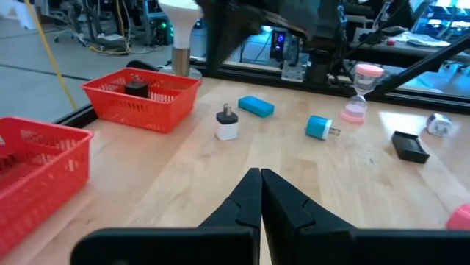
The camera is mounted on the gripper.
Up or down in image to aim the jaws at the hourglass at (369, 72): up
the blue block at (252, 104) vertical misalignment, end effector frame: down: 0.041 m
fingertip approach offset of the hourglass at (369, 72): 0.308 m
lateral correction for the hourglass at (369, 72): right
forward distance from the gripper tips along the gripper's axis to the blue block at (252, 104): 0.334 m
